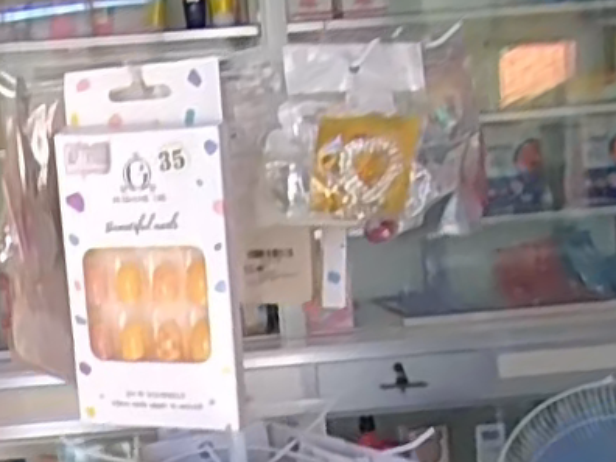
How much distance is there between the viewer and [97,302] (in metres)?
0.352

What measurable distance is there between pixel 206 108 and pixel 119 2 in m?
1.871

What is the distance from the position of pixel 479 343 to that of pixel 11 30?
1.302 m

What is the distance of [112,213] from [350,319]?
1722 mm

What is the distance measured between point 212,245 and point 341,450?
0.212 metres

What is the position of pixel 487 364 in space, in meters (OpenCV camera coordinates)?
(0.366, 0.280, 1.931)

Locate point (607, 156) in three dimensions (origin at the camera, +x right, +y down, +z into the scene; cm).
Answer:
(75.1, -19.0, 243.3)

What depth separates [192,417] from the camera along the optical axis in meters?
0.346

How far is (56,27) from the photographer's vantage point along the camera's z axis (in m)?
2.117

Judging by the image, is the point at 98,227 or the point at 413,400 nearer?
the point at 98,227

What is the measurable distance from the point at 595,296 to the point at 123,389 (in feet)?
7.064

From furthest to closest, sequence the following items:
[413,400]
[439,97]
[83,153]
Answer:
[413,400] > [439,97] > [83,153]

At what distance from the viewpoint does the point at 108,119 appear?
34.8 centimetres

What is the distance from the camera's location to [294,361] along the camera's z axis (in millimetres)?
1876

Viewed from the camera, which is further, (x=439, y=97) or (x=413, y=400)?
(x=413, y=400)

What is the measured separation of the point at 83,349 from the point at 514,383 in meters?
1.731

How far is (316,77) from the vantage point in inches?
14.65

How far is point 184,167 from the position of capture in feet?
1.089

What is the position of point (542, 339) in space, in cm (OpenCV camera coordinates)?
(47.2, 22.5, 193.0)

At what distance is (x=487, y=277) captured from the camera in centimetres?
246.3

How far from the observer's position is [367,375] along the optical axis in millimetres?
1872

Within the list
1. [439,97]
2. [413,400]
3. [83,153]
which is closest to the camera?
[83,153]
